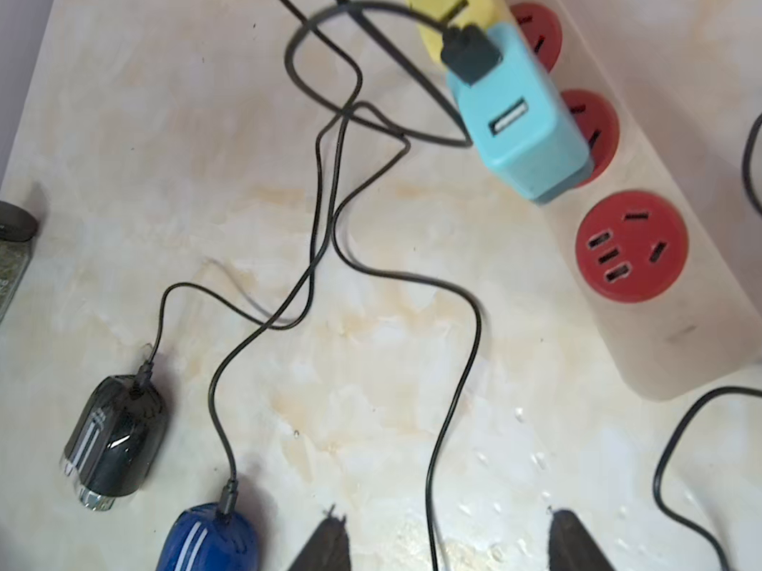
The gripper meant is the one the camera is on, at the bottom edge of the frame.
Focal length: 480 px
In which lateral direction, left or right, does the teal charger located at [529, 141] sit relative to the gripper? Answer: Right.
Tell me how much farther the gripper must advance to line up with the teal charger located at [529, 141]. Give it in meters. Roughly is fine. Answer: 0.08 meters.
